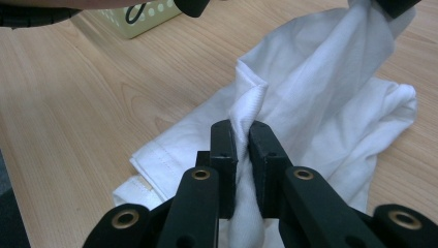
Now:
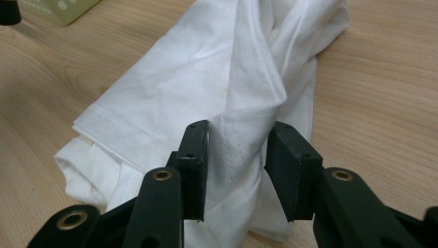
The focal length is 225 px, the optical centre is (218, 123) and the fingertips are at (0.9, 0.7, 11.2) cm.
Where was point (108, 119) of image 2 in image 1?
[168, 165]
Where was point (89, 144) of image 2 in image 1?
[148, 189]
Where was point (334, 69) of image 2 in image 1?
[393, 167]
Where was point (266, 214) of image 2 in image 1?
out of view
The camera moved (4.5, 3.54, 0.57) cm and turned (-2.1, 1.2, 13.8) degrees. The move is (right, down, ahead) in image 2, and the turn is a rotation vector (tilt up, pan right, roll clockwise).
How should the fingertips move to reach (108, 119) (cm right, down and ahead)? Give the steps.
Match in image 1: (168, 165)
Lens distortion: small
Without the rotation = (168, 165) rotated by (2.1, -1.2, -13.8) degrees = (174, 168)
Disparity in x = 174 - 108 = 66 px
Pixels from centre = 174 - 218 = -44 px
Depth = (focal length * move right - pixels from centre * move ahead) / disparity = (225 * 4.5 - (-44) * 0.57) / 66 = (1012.5 - (-25.08)) / 66 = 1037.58 / 66 = 15.7 cm
Right of the camera = (x - centre x) * depth / focal length = (108 - 218) * 15.7 / 225 = -7.7 cm
Down from the camera = (y - centre y) * depth / focal length = (119 - 123) * 15.7 / 225 = -0.3 cm
Offset = (right, down, depth) - fingertips = (-7.7, -0.3, 15.7) - (0.9, 0.7, 11.2) = (-8.6, -1.0, 4.5) cm
Is that point where the fingertips would close? no
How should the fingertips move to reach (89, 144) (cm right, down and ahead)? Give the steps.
Match in image 1: (148, 189)
Lens distortion: small
Without the rotation = (148, 189) rotated by (2.1, -1.2, -13.8) degrees = (160, 196)
Disparity in x = 160 - 89 = 71 px
Pixels from centre = 160 - 218 = -58 px
Depth = (focal length * move right - pixels from centre * move ahead) / disparity = (225 * 4.5 - (-58) * 0.57) / 71 = (1012.5 - (-33.06)) / 71 = 1045.56 / 71 = 14.7 cm
Right of the camera = (x - centre x) * depth / focal length = (89 - 218) * 14.7 / 225 = -8.4 cm
Down from the camera = (y - centre y) * depth / focal length = (144 - 123) * 14.7 / 225 = 1.4 cm
Offset = (right, down, depth) - fingertips = (-8.4, 1.4, 14.7) - (0.9, 0.7, 11.2) = (-9.3, 0.7, 3.5) cm
Is that point where the fingertips would close? no
